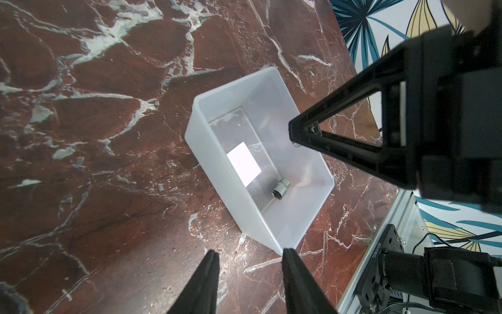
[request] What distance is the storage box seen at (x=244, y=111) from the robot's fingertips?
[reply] 0.183 m
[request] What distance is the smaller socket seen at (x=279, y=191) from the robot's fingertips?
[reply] 0.138 m
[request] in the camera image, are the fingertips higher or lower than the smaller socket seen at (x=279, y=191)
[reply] lower
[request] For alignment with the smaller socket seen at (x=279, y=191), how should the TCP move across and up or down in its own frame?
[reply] 0.039 m right; 0.053 m down
